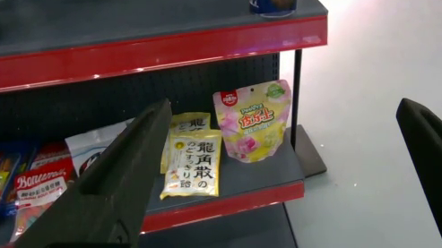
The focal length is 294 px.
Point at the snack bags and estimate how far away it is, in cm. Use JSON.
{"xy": [193, 164], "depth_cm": 71.3}
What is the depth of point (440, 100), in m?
1.712
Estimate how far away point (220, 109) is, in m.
0.637
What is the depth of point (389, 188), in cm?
131.2
